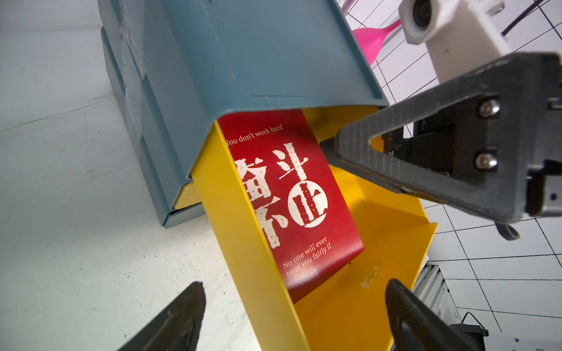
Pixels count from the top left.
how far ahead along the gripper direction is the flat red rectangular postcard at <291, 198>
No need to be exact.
0.06 m
